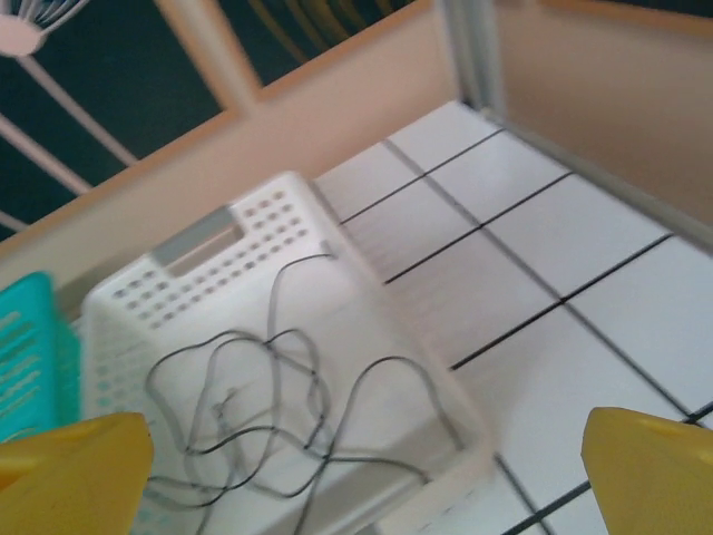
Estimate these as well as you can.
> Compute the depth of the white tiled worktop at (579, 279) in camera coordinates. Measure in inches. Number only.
12.3
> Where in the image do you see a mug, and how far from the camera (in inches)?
can't see any mug
